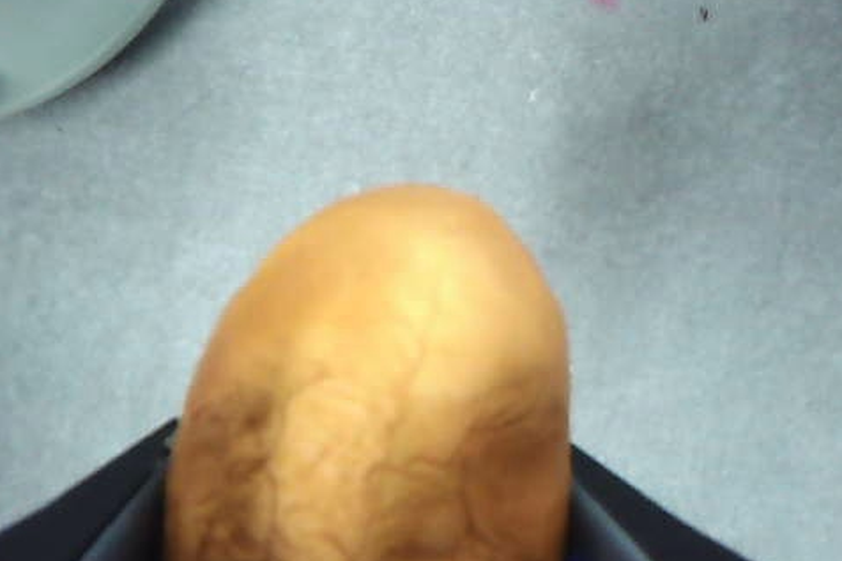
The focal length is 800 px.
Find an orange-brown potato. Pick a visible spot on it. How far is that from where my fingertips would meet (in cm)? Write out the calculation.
Where the fingertips would meet: pixel (365, 438), depth ≈ 13.4 cm
Orange-brown potato: pixel (370, 482), depth ≈ 8.5 cm
Ahead = object depth - fingertip depth = 8.5 - 13.4 = -4.9 cm
Right of the fingertips ≈ 0.1 cm
Down from the fingertips ≈ -0.5 cm
Total distance = √(ahead² + right² + down²) = √((-4.9)² + 0.1² + (-0.5)²) = 4.9 cm
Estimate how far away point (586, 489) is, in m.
0.106
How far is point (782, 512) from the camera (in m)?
0.294
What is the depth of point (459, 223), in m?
0.101
